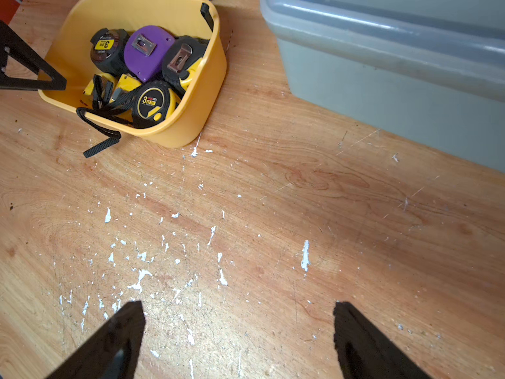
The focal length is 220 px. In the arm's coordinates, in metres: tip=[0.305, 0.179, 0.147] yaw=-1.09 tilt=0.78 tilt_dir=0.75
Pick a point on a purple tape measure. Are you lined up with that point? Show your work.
Purple tape measure: at (149, 42)
Spot straight below the gripper: (277, 283)
Offset right in the image ≈ -0.163 m
Offset up in the image ≈ 0.293 m
Image right, in the arm's axes = (cos(yaw), sin(yaw)) = (cos(-1.09), sin(-1.09)) = (0.462, -0.887)
Image up, in the arm's axes = (-sin(yaw), cos(yaw)) = (0.887, 0.462)
Move = offset right * image right + offset up * image up = -0.163 * (0.462, -0.887) + 0.293 * (0.887, 0.462) = (0.185, 0.280) m
Goal = tip + move = (0.305, 0.179) + (0.185, 0.280) = (0.490, 0.459) m
Length of the move = sqrt(0.185^2 + 0.280^2) = 0.336 m
Lined up (within 0.02 m)? 0.336 >= 0.02, so no
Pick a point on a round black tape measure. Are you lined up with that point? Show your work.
Round black tape measure: at (108, 41)
Spot straight below the gripper: (277, 283)
Offset right in the image ≈ -0.235 m
Offset up in the image ≈ 0.311 m
Image right, in the arm's axes = (cos(yaw), sin(yaw)) = (cos(-1.09), sin(-1.09)) = (0.462, -0.887)
Image up, in the arm's axes = (-sin(yaw), cos(yaw)) = (0.887, 0.462)
Move = offset right * image right + offset up * image up = -0.235 * (0.462, -0.887) + 0.311 * (0.887, 0.462) = (0.167, 0.352) m
Goal = tip + move = (0.305, 0.179) + (0.167, 0.352) = (0.472, 0.531) m
Length of the move = sqrt(0.167^2 + 0.352^2) = 0.390 m
Lined up (within 0.02 m)? 0.390 >= 0.02, so no
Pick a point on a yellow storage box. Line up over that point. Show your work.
Yellow storage box: at (175, 15)
Spot straight below the gripper: (277, 283)
Offset right in the image ≈ -0.118 m
Offset up in the image ≈ 0.311 m
Image right, in the arm's axes = (cos(yaw), sin(yaw)) = (cos(-1.09), sin(-1.09)) = (0.462, -0.887)
Image up, in the arm's axes = (-sin(yaw), cos(yaw)) = (0.887, 0.462)
Move = offset right * image right + offset up * image up = -0.118 * (0.462, -0.887) + 0.311 * (0.887, 0.462) = (0.221, 0.248) m
Goal = tip + move = (0.305, 0.179) + (0.221, 0.248) = (0.526, 0.427) m
Length of the move = sqrt(0.221^2 + 0.248^2) = 0.332 m
Lined up before moving (within 0.02 m)? 0.332 >= 0.02, so no
